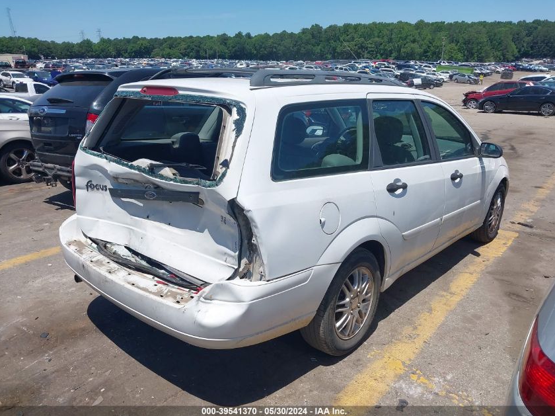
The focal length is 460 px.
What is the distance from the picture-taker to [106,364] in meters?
3.21

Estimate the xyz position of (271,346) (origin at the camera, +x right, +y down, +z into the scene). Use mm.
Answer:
(-47, 1031, 3459)

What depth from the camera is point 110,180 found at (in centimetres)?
324

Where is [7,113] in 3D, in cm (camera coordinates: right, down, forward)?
(-490, -172, 841)

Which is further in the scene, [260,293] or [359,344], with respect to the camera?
[359,344]

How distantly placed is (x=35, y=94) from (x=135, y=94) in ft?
51.4

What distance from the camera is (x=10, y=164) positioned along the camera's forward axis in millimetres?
8286

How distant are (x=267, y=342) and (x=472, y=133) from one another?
9.69 feet

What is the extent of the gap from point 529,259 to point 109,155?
4.56m

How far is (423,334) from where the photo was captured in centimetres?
363

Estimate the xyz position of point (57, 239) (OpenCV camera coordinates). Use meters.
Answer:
(-2.65, 0.38, 5.60)

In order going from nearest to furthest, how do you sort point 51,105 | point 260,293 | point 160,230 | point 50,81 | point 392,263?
point 260,293 → point 160,230 → point 392,263 → point 51,105 → point 50,81

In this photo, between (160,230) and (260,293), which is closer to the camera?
(260,293)

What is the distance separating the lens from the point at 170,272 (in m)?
2.96

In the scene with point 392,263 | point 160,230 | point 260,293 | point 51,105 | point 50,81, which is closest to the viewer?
point 260,293

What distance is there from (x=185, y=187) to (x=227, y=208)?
331 mm

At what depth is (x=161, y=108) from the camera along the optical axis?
16.7ft

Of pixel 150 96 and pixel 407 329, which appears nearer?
pixel 150 96

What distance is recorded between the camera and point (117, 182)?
3.18 metres

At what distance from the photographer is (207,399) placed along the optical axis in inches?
114

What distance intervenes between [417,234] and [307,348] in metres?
1.27

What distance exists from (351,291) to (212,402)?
45.7 inches

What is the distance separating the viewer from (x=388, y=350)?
344 centimetres
